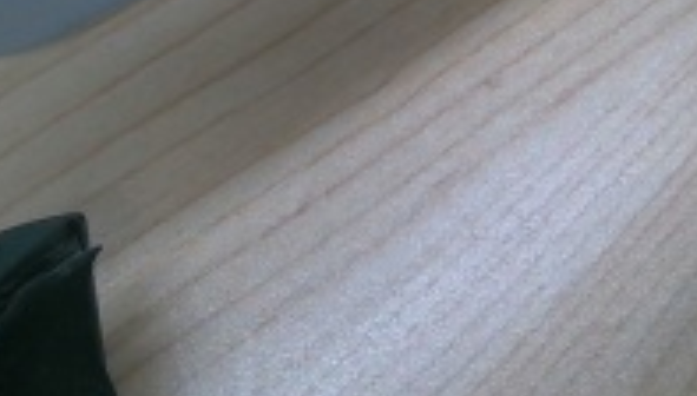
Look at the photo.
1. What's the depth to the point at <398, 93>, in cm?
11.5 cm
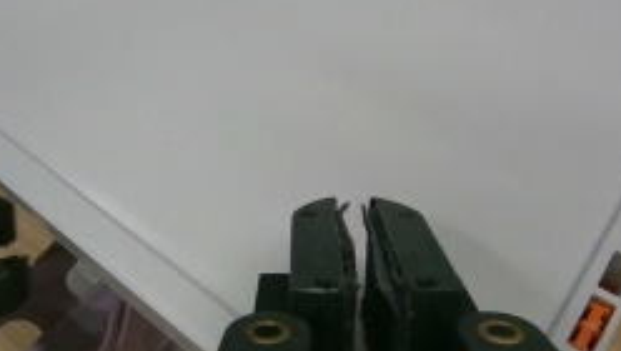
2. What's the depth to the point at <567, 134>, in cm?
11.6 cm
